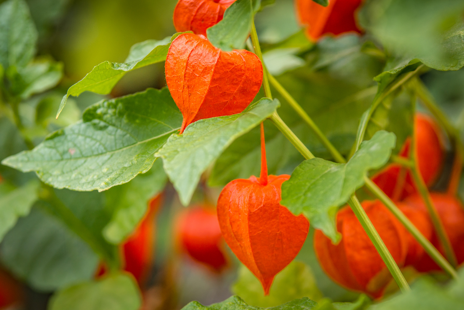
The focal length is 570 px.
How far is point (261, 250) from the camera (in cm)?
25.1
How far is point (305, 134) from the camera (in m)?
0.348
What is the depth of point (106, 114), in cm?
28.1
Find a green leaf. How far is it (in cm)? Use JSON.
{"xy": [104, 143], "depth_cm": 27.5}
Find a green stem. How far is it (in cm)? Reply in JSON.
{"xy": [434, 215], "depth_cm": 33.5}
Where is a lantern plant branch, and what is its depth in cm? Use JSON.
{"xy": [411, 228], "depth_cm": 29.4}
